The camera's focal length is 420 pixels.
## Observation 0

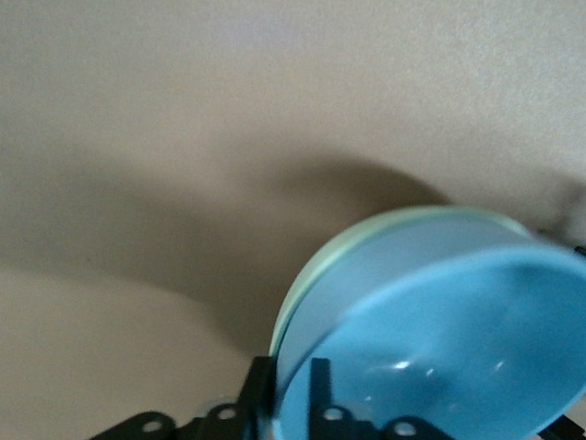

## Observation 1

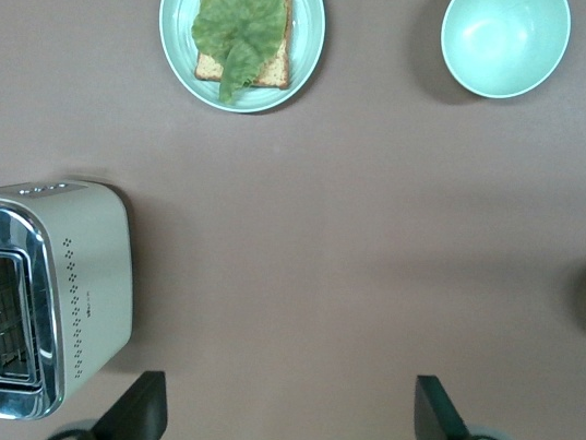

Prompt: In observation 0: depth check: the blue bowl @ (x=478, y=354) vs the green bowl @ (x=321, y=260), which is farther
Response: The blue bowl.

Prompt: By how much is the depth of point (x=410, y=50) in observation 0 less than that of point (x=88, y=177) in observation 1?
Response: 16.8 in.

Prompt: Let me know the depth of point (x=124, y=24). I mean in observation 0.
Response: About 6.7 in.

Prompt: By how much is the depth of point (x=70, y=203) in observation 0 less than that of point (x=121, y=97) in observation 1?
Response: 14.8 in.

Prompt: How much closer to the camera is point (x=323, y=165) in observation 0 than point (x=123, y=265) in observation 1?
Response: 15.1 in.

